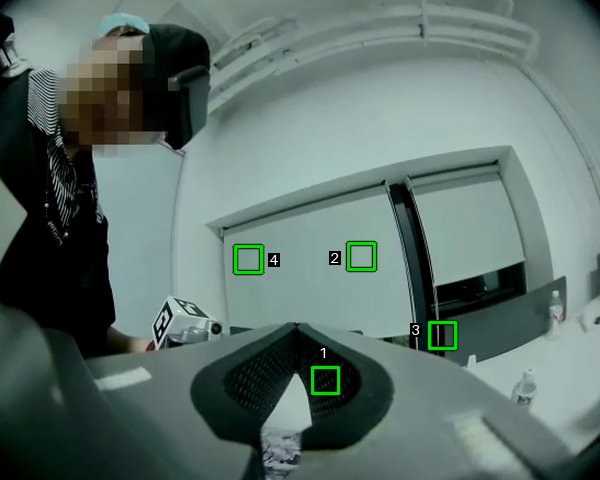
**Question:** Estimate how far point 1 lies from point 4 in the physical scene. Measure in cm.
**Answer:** about 114.5 centimeters

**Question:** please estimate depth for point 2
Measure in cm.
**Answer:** about 79.0 centimeters

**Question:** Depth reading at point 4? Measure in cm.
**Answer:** about 113.8 centimeters

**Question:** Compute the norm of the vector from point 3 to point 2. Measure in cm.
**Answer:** about 53.2 centimeters

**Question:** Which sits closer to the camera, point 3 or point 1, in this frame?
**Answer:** point 1

